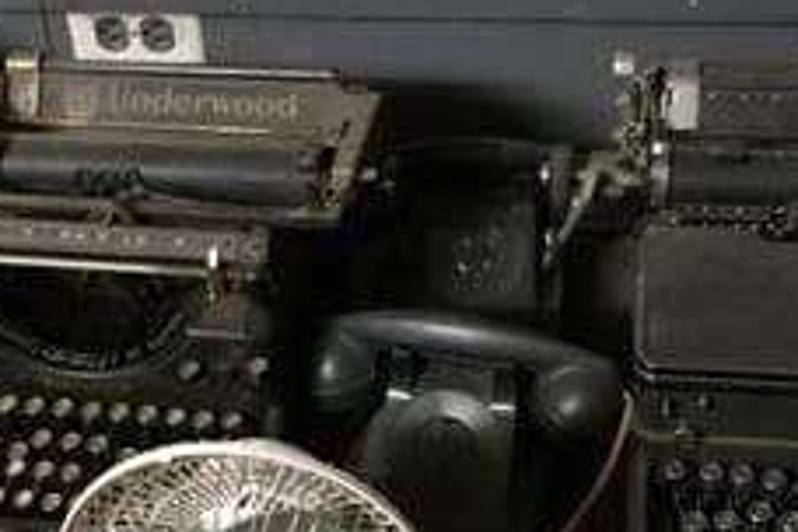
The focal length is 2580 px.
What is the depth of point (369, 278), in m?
1.966
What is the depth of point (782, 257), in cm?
179.2
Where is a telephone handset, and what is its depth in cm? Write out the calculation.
Position in the image: (463, 425)
Edge pixels: (316, 362), (589, 474)
Apparent span = √((589 - 316)² + (474 - 362)²) = 295 px
True span ≈ 20.8 cm
Distance = focal length · true span / apparent span = 2580 · 20.8 / 295 = 181.9 cm
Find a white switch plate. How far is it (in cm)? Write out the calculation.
Position in the image: (138, 36)
Edge pixels: (71, 33), (204, 40)
Apparent span = √((204 - 71)² + (40 - 33)²) = 133 px
True span ≈ 11.2 cm
Distance = focal length · true span / apparent span = 2580 · 11.2 / 133 = 217.3 cm
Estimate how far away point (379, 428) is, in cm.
183.5
